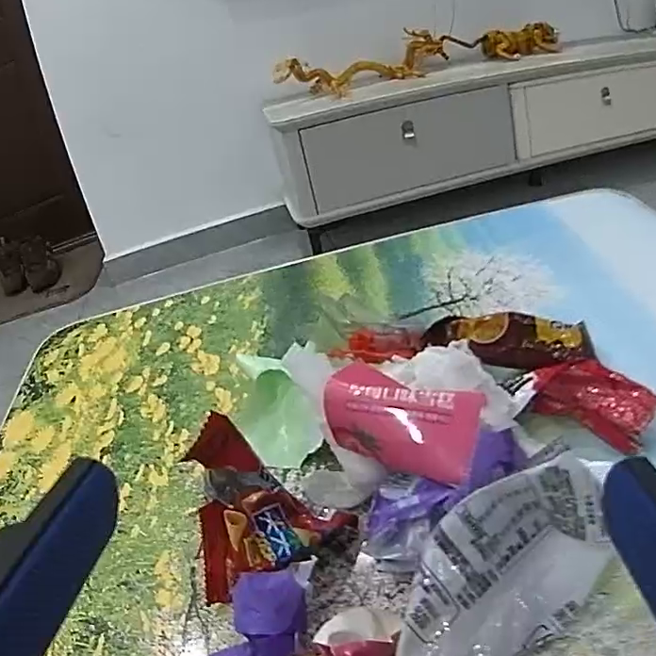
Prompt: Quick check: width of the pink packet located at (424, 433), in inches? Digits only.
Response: 1.6

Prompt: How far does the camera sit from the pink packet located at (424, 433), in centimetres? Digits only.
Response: 25.3

